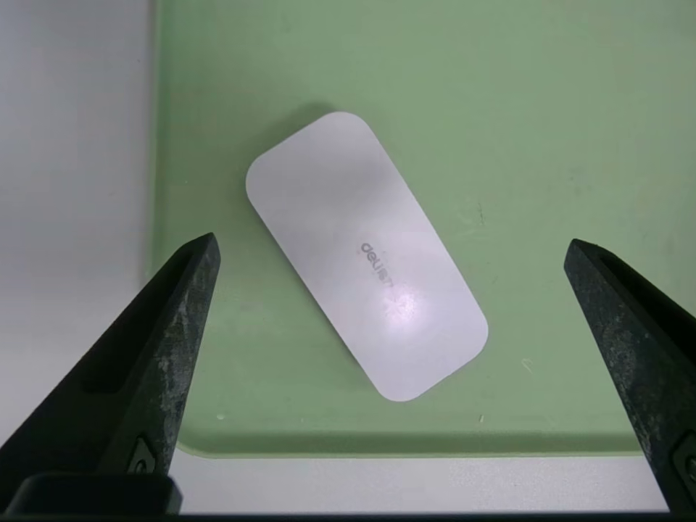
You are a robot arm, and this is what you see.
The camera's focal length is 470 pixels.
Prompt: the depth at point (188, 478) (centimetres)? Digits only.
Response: 23.2

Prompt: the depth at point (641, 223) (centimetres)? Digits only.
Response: 25.3

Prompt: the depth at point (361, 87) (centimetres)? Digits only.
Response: 22.6

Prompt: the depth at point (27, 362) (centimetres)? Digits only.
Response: 21.8

